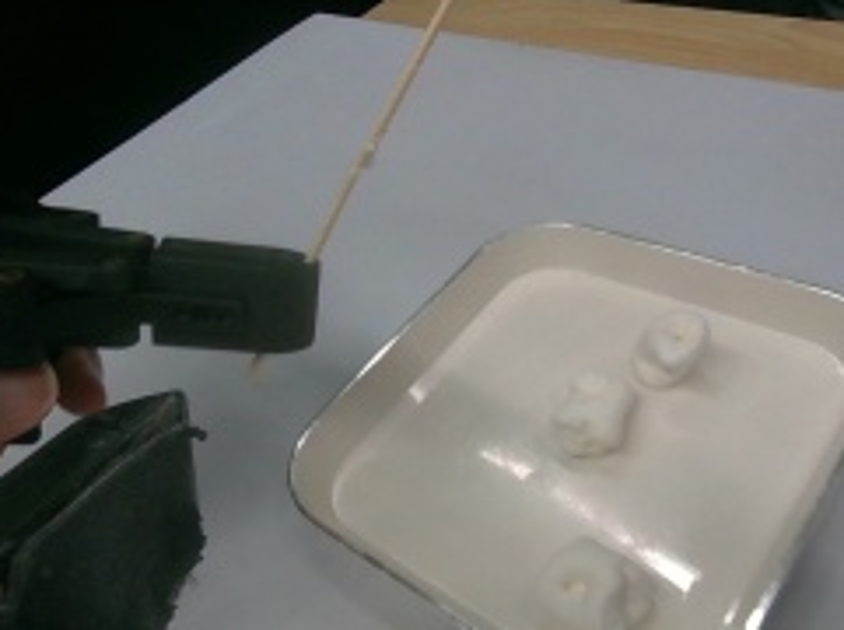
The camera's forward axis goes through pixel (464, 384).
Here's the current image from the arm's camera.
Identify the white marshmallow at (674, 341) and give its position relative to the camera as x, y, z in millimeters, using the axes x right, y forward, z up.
(65, 237, 13)
